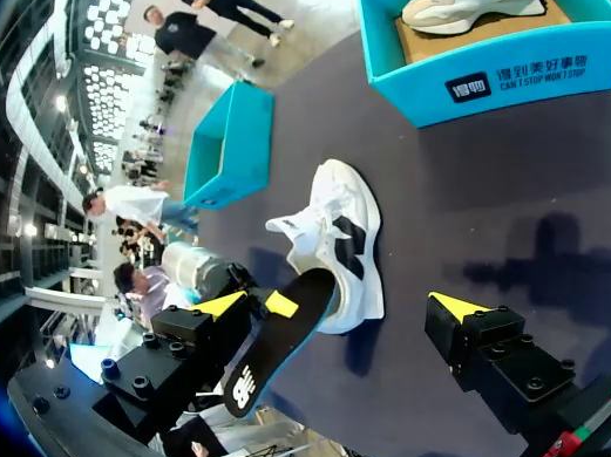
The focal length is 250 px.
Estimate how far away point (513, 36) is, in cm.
15.8
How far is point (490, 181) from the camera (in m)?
0.292
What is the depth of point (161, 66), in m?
4.727
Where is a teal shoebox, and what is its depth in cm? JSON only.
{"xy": [428, 91], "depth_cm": 27.6}
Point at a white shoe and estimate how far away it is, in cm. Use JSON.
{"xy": [331, 234], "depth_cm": 34.8}
